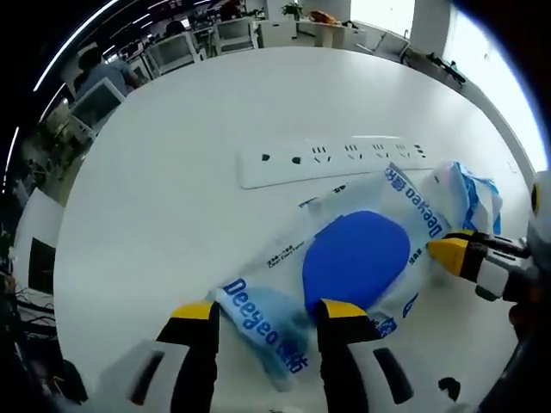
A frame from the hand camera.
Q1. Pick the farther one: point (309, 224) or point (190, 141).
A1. point (190, 141)

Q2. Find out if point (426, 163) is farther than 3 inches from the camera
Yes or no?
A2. yes

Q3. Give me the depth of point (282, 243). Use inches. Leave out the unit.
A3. 5.9

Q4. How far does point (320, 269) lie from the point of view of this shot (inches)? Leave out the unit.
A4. 5.2

